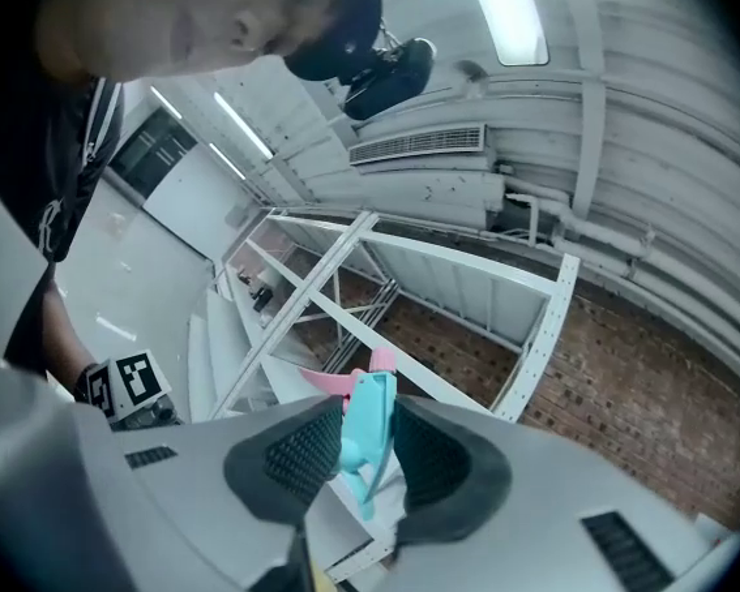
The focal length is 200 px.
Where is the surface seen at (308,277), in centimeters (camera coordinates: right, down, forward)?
(-34.8, -10.9, 108.6)

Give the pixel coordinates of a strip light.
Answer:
(507,12)

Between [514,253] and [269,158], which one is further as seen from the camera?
[269,158]

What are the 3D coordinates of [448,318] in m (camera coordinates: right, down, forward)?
(0.535, 0.154, 1.291)

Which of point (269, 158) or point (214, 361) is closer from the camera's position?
point (214, 361)

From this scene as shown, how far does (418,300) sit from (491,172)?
39.67 inches

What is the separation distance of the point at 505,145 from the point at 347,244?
1.282m

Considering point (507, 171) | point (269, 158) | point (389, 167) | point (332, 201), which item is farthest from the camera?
point (332, 201)

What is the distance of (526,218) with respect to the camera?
49.36 inches

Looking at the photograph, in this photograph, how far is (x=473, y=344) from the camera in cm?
113.4

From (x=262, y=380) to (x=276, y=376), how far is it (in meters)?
0.759

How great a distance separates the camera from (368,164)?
5.515ft

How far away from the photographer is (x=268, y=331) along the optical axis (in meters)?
1.008

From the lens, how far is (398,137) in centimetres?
129.4

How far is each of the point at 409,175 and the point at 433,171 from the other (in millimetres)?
224

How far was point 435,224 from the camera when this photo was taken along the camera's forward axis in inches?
63.22

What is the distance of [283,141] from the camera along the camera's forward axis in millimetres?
2564

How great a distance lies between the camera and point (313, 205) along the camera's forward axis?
3669mm
